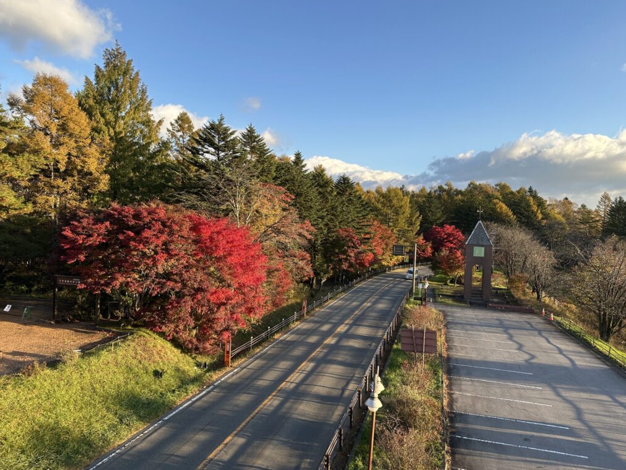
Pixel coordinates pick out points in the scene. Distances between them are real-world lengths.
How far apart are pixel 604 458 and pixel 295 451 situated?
9.69m

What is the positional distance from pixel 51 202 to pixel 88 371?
16.6 metres

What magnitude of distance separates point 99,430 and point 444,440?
1099 cm

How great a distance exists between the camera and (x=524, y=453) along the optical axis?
10.7m

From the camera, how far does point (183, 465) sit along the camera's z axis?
31.2ft

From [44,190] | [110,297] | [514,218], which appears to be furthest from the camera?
[514,218]

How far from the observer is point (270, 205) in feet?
83.8

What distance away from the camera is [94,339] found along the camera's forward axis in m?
16.1

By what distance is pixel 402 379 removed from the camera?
47.1 feet

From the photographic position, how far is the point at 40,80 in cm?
2251

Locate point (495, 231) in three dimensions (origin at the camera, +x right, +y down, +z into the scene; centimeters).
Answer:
(3201, -54, 5874)

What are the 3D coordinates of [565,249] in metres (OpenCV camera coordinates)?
(33.88, 1.92, 45.00)

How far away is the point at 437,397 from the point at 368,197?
2525 inches

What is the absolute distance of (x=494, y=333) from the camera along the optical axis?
2424cm

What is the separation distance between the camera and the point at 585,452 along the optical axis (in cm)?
1086

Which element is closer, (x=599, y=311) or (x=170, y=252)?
(x=170, y=252)

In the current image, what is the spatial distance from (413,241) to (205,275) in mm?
53805

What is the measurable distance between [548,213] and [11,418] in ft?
315

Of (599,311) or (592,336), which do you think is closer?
(592,336)

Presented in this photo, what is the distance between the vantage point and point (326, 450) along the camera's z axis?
10.4 m

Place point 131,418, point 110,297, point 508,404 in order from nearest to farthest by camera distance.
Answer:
point 131,418 < point 508,404 < point 110,297

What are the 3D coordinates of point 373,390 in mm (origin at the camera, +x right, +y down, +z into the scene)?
(1481, 3792, 8173)

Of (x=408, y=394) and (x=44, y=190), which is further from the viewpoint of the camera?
(x=44, y=190)
